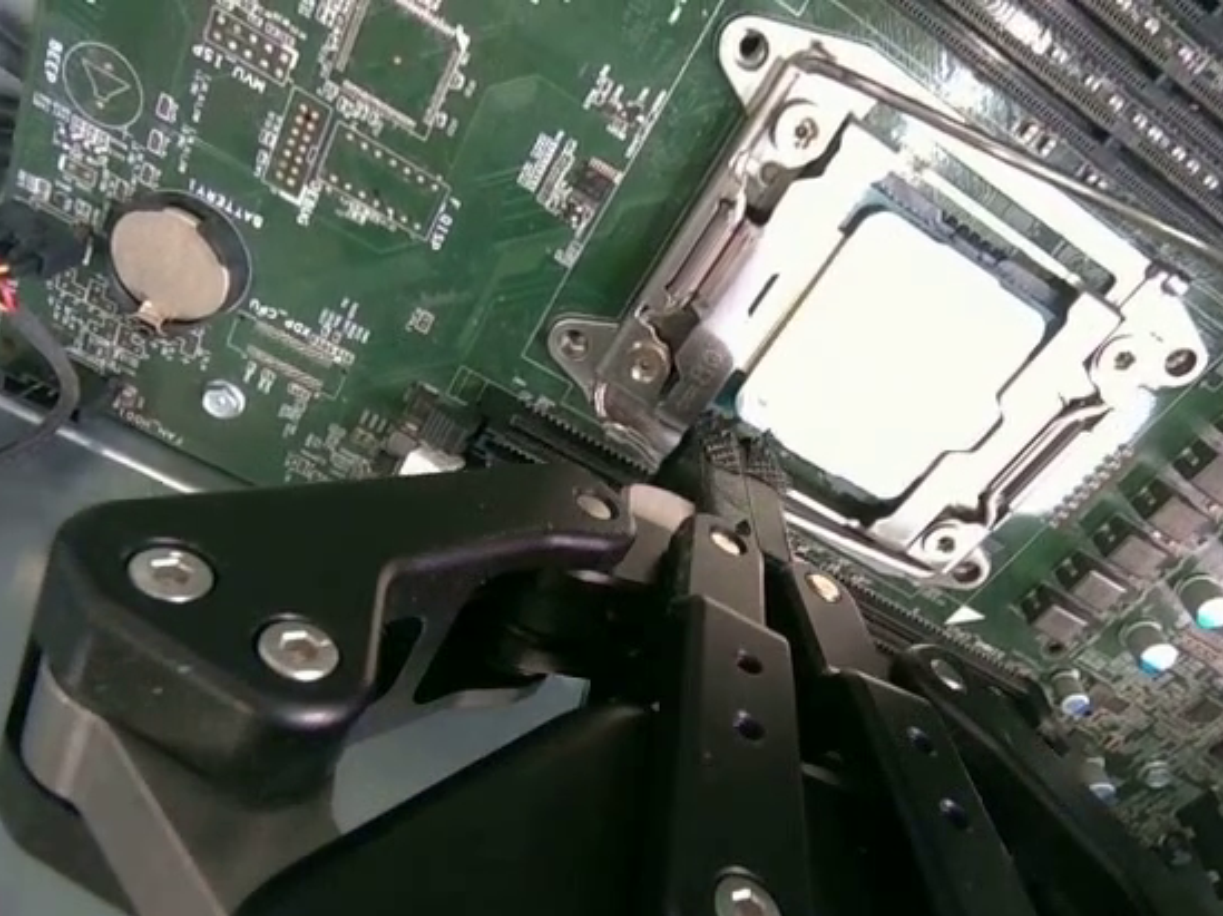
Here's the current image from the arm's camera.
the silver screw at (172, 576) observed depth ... 7.0 cm
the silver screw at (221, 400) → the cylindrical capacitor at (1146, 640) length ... 19.5 cm
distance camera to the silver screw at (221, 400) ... 16.9 cm
